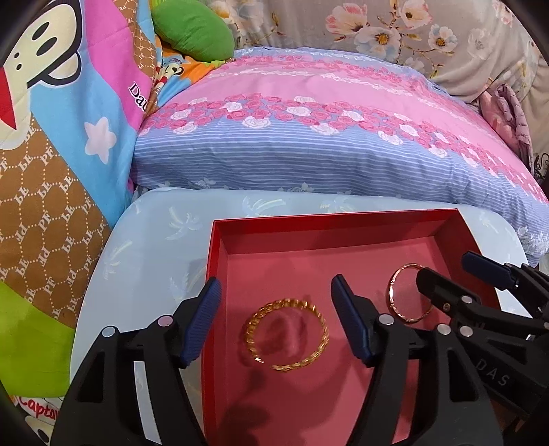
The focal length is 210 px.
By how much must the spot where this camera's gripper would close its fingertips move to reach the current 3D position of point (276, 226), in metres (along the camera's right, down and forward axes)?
(0.002, -0.032, 0.031)

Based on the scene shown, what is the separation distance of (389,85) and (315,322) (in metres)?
0.68

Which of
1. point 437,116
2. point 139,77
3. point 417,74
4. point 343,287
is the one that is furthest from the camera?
point 417,74

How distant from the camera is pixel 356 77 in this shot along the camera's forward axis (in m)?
0.48

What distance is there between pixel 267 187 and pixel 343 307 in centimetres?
21.6

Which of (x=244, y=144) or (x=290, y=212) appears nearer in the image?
(x=290, y=212)

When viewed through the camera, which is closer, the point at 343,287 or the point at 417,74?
the point at 343,287

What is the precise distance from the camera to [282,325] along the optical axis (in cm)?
15.1

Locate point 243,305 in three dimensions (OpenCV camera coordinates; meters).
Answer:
(-0.025, 0.067, 0.160)

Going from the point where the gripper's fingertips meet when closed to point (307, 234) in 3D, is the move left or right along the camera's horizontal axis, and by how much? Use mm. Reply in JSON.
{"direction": "right", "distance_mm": 27}

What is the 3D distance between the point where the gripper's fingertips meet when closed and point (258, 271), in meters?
0.05

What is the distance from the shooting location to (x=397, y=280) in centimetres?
16.9

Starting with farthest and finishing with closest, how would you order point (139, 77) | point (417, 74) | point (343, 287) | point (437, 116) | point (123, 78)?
point (417, 74) → point (437, 116) → point (139, 77) → point (123, 78) → point (343, 287)

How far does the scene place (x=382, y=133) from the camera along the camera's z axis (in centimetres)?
26.7

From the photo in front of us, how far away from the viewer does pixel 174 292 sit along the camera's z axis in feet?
0.55

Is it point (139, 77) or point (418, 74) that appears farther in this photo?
point (418, 74)

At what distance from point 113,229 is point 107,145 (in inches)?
4.28

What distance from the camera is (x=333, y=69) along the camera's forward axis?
50.9 centimetres

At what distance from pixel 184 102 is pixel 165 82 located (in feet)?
0.32

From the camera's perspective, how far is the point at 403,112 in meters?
0.34

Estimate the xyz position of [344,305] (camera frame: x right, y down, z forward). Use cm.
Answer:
(3.4, 4.1, 9.4)

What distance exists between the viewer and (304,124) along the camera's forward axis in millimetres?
265

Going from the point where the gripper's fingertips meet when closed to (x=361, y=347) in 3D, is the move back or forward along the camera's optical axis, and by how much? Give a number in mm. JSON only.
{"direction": "back", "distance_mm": 64}

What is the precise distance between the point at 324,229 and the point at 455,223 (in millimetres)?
151

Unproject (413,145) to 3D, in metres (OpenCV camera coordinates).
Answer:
(0.210, -0.116, 0.254)

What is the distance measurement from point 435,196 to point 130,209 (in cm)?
43.7

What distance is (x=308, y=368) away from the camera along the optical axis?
0.13 meters
